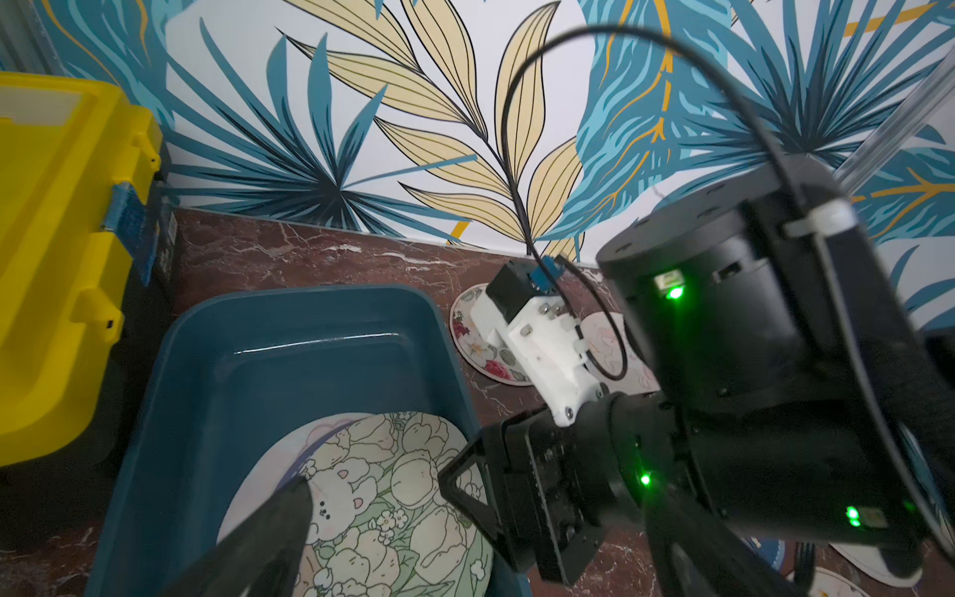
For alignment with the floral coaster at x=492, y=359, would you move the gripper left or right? right
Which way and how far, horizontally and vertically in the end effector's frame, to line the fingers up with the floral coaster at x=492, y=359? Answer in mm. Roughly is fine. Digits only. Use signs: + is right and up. (22, -184)
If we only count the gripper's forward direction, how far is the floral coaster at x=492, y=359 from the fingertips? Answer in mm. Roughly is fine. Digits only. 302
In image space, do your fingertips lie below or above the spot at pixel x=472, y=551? above
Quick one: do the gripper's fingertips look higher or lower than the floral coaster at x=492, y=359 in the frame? lower
